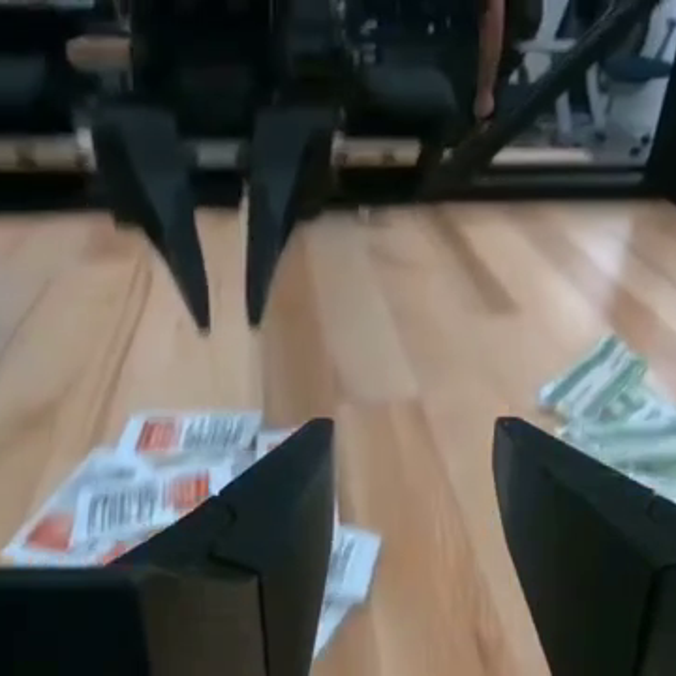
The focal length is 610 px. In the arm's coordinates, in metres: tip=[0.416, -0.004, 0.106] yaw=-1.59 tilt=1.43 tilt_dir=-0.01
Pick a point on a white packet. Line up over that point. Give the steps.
White packet: at (164, 434)
Spot straight below the gripper: below the image
Gap right in the image ≈ -0.107 m
Gap up in the image ≈ 0.142 m
Image right, in the arm's axes = (cos(yaw), sin(yaw)) = (cos(-1.59), sin(-1.59)) = (-0.019, -1.000)
Image up, in the arm's axes = (-sin(yaw), cos(yaw)) = (1.000, -0.019)
Move = gap right × image right + gap up × image up = -0.107 × (-0.019, -1.000) + 0.142 × (1.000, -0.019) = (0.144, 0.104) m
Target = tip + move = (0.416, -0.004) + (0.144, 0.104) = (0.560, 0.100) m
Length of the move = √(0.144² + 0.104²) = 0.178 m
Lined up to begin with (within 0.02 m)? 0.178 ≥ 0.02, so no
